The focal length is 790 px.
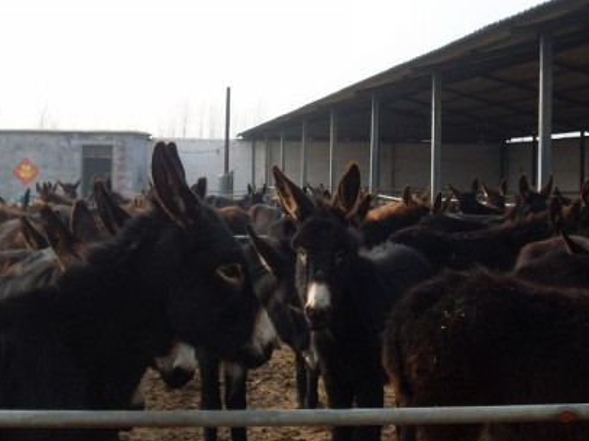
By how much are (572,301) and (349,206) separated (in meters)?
2.24

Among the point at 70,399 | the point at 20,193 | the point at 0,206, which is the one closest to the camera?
the point at 70,399

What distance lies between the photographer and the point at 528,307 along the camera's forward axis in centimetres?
415

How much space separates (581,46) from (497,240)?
10677mm

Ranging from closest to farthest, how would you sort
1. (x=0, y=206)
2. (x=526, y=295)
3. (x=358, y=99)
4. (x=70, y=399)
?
(x=70, y=399)
(x=526, y=295)
(x=0, y=206)
(x=358, y=99)

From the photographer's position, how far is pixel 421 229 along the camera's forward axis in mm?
8105

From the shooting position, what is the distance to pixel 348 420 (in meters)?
2.22

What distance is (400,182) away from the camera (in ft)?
139

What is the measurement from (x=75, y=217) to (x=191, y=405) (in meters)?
3.28

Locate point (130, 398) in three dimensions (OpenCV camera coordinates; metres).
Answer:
(-0.73, 0.79, 3.50)

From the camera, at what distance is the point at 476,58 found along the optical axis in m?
17.5

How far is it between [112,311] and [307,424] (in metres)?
1.46

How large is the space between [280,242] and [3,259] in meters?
2.31

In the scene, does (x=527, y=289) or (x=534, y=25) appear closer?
(x=527, y=289)

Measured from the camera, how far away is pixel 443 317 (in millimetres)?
4130

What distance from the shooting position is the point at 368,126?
127 feet

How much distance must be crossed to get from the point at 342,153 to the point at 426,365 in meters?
37.4

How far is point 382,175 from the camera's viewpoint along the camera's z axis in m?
42.4

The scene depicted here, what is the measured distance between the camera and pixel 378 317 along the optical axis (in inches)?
224

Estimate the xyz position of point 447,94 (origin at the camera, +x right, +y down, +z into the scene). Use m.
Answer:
(5.26, -4.33, 27.35)

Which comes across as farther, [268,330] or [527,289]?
[527,289]

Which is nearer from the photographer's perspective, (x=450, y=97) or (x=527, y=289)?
(x=527, y=289)

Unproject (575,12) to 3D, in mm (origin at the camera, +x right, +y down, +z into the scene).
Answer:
(4469, -3322, 12754)
